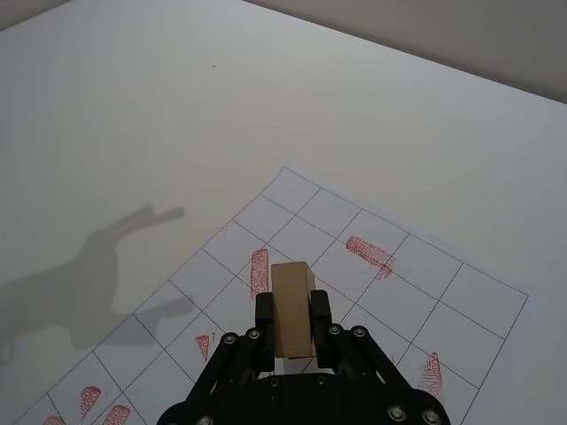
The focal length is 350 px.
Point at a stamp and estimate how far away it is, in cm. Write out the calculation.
Location: (365, 250)
Endpoints: (352, 235), (390, 272)
Span in pixels = sqrt((390 - 352)^2 + (272 - 235)^2) = 53 px
Real span ≈ 3.6 cm
Distance = focal length * real span / span in pixels = 350 * 3.6 / 53 = 23.8 cm
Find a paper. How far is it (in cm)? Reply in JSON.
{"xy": [441, 318], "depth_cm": 20.6}
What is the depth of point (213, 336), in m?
0.221
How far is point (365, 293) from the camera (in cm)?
22.2
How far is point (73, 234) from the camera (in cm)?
28.7
